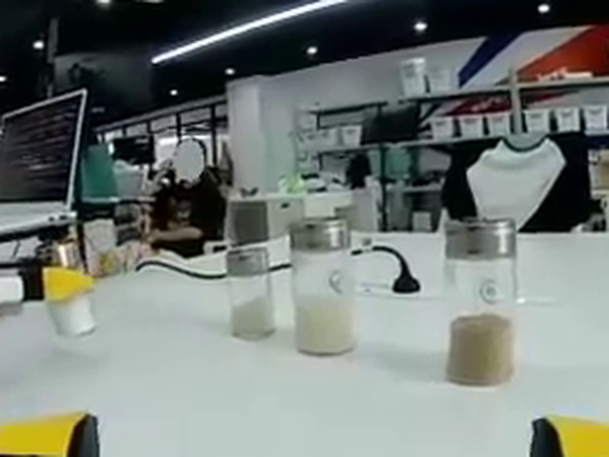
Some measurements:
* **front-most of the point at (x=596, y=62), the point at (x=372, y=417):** the point at (x=372, y=417)
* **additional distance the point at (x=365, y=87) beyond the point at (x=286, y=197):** 1.78 m
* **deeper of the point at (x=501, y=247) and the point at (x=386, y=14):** the point at (x=386, y=14)
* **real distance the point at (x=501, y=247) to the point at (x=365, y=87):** 5.54 m
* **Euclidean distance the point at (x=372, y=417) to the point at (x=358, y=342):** 0.15 m
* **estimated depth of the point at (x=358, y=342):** 0.45 m
